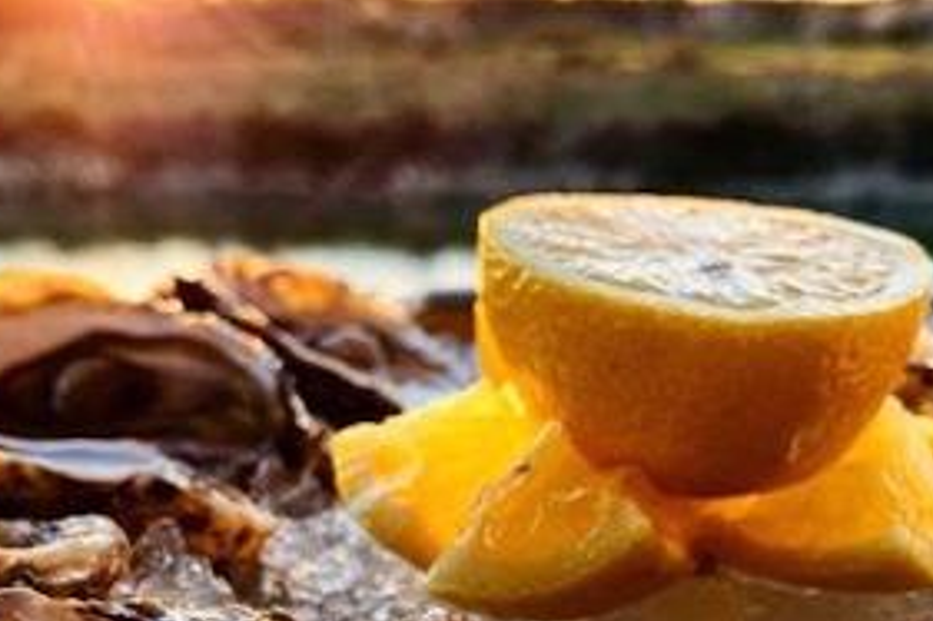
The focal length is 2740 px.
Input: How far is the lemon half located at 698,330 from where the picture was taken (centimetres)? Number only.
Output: 40.4
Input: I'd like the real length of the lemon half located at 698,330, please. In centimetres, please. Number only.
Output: 6.4
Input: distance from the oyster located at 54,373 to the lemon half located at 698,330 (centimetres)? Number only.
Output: 10.3
